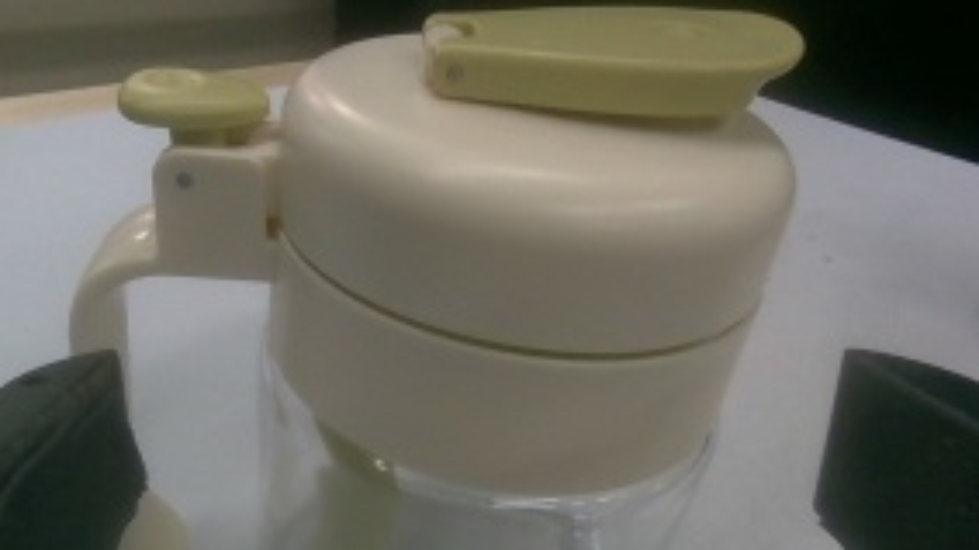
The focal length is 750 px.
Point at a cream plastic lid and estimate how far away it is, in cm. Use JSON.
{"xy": [558, 233], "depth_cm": 9.1}
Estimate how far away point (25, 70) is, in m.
1.386
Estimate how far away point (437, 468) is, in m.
0.110
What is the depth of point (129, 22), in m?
1.463
